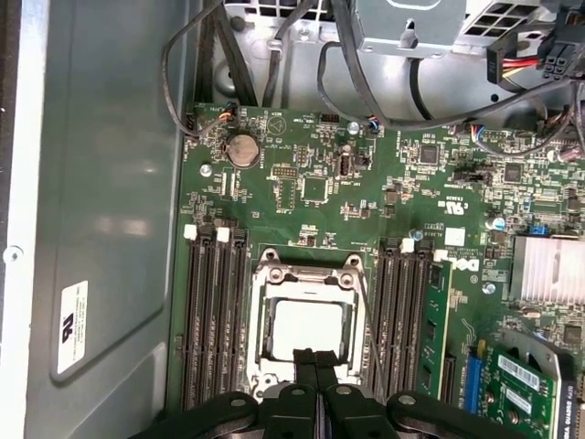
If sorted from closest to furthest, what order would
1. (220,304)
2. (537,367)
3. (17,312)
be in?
(17,312) → (537,367) → (220,304)

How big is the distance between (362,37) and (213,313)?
7.19 inches

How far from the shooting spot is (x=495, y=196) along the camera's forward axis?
241mm

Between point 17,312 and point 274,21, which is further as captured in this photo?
point 274,21

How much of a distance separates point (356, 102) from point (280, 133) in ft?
0.20

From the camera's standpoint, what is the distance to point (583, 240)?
23.4 cm

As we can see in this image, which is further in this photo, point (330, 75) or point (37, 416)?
point (330, 75)

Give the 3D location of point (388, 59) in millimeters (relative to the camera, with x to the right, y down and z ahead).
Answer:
(67, -114, 249)

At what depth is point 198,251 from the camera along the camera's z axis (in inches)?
9.26

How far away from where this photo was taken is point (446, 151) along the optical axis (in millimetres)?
240

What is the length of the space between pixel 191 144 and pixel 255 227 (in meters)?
0.07

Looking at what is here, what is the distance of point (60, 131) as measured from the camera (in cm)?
11.4

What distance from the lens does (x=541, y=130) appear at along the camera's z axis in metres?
0.24

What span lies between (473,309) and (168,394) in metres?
0.21

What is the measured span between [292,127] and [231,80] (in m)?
0.06

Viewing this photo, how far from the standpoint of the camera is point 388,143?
0.785 ft

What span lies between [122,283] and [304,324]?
0.12 meters

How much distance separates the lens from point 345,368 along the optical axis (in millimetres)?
235

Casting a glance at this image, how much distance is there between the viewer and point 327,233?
0.788 feet

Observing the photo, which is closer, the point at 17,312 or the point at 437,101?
the point at 17,312

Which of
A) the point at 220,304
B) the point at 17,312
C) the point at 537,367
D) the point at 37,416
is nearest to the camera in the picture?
the point at 17,312

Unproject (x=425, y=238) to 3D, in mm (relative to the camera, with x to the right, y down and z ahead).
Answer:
(89, 10, 241)

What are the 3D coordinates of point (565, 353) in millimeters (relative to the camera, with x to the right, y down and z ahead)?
(138, 65, 180)
